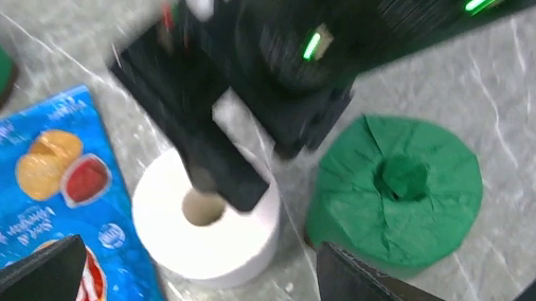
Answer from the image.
Looking at the image, the green roll located at <398, 194> is positioned relative to the white paper towel roll located at <221, 254> in this vertical direction: up.
To line up with the gripper, the green roll located at <398, 194> should be shifted sideways, as seen in the image, to the left.
Left/right direction to push the white paper towel roll located at <221, 254> to the green roll located at <398, 194>: right.
Toward the white paper towel roll located at <221, 254>, the blue chip bag located at <38, 176> must move in the image in this vertical direction: down.
The gripper backs away from the blue chip bag located at <38, 176> by moving to the right.
